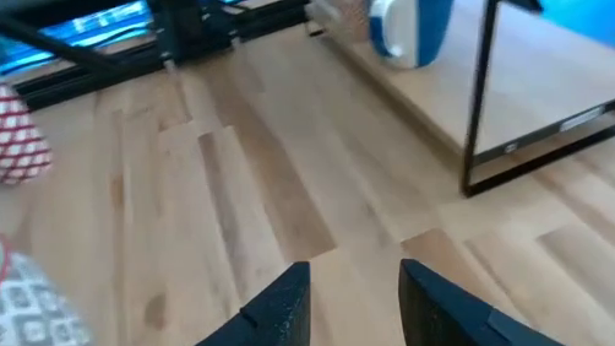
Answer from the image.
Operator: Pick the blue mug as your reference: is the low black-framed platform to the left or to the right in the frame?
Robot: Right
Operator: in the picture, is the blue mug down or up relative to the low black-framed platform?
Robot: Up
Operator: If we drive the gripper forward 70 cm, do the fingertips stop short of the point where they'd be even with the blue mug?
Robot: No
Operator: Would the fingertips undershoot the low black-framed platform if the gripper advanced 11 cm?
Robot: Yes
